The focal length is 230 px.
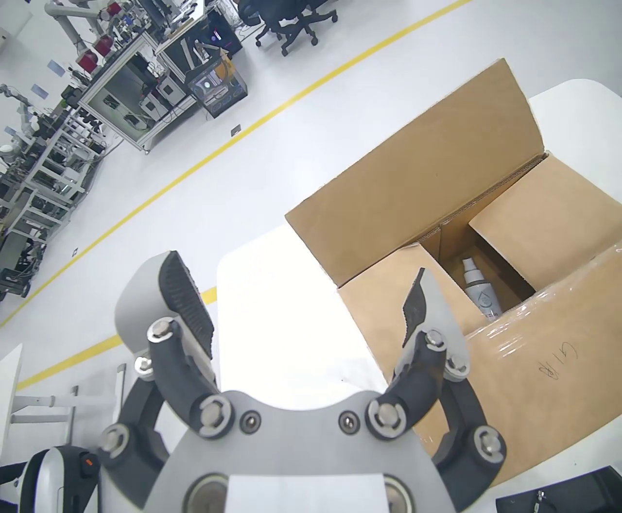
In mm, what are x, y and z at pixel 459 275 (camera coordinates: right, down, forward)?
(264, 28, 382)

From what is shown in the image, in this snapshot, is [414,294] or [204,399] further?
[414,294]

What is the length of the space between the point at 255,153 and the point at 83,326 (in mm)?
2280

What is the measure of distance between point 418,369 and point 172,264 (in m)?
0.107

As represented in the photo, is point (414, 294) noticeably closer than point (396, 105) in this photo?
Yes

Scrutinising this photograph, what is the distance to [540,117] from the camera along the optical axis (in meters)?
0.424

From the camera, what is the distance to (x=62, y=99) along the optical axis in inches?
165.23

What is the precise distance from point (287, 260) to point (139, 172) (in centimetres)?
327.9

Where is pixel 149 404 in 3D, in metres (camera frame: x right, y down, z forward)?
(-0.054, 0.051, 0.077)

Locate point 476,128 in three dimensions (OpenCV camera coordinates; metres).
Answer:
(0.200, -0.150, 0.253)

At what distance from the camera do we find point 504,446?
0.064m

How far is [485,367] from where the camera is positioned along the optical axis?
211 mm

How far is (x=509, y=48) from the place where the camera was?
1201 millimetres

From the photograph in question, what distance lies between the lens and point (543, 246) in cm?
25.1

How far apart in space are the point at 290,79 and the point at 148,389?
266.0 cm

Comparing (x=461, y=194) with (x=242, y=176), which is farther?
(x=242, y=176)

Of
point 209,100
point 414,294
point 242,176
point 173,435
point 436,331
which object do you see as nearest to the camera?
point 436,331

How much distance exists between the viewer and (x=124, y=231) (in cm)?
241.7

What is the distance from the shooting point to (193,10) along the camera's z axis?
220.0 centimetres

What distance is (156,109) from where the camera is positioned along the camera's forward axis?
266.1 centimetres

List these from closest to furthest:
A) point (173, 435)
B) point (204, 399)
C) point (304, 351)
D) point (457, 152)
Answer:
point (204, 399), point (457, 152), point (304, 351), point (173, 435)

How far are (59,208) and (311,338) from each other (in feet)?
17.267

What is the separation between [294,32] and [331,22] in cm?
39.8
